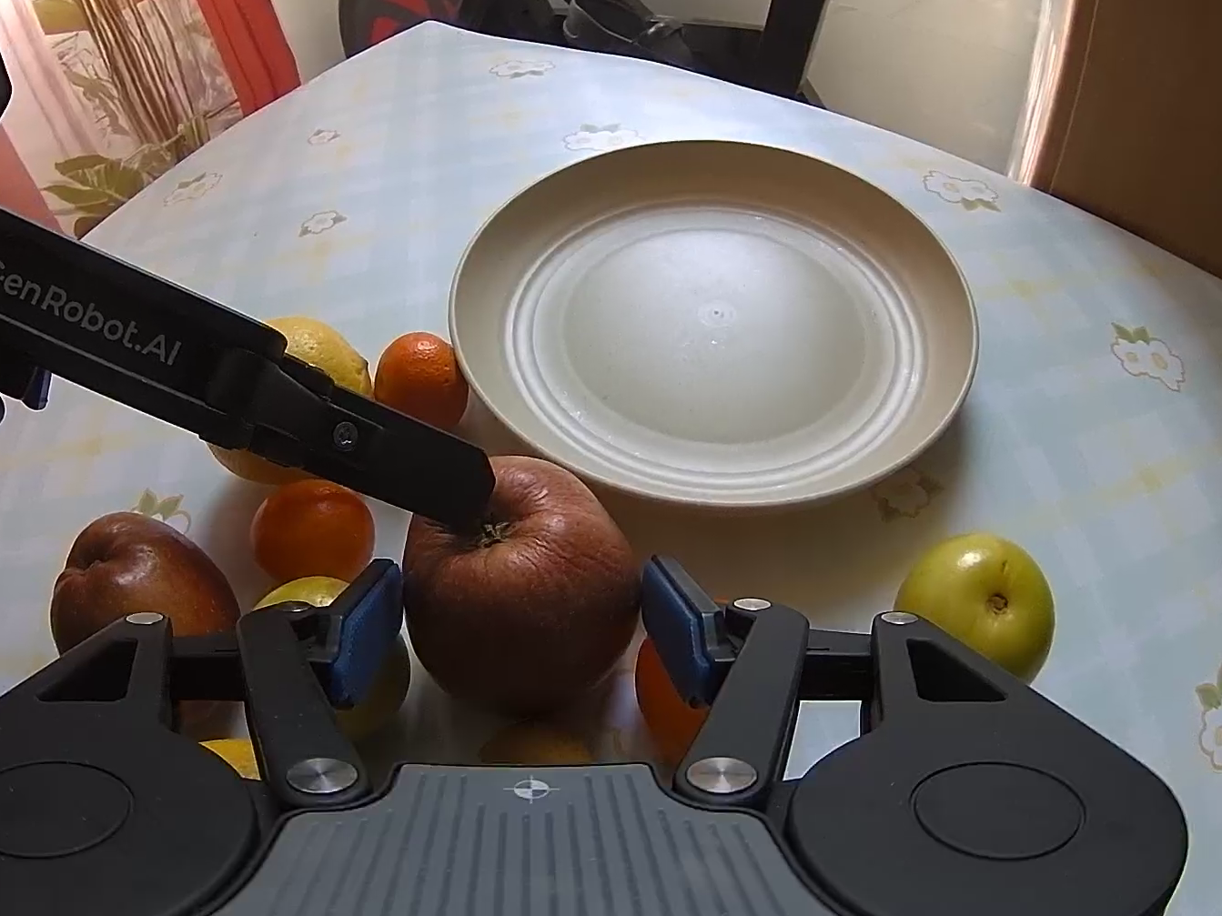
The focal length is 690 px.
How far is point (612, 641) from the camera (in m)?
0.135
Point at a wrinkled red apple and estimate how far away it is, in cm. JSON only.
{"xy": [523, 592], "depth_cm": 12.9}
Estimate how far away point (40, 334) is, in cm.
9.2
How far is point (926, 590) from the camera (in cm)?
14.6
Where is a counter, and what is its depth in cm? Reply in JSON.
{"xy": [1101, 437], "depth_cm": 19.8}
